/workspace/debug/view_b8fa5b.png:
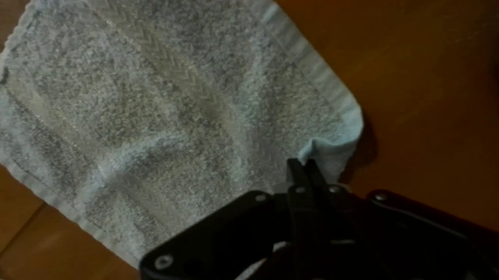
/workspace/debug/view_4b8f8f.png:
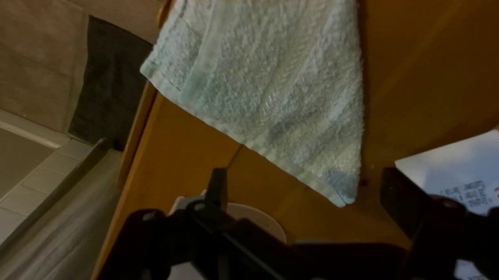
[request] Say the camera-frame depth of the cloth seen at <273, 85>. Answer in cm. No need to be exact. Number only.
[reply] 23
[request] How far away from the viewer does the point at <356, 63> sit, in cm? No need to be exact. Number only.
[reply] 22
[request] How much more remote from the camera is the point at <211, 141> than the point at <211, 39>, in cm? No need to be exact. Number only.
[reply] 6
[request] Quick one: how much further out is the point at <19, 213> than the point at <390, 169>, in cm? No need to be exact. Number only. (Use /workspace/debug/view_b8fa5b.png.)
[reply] 7
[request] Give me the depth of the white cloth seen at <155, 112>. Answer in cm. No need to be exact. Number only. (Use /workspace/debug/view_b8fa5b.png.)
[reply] 19
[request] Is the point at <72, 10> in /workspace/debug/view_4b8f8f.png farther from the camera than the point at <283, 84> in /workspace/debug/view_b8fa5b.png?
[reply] Yes.
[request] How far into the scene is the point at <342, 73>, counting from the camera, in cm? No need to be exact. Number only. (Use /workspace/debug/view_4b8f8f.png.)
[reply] 22
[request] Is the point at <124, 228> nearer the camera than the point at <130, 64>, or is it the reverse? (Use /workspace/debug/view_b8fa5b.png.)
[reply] point at <130, 64>
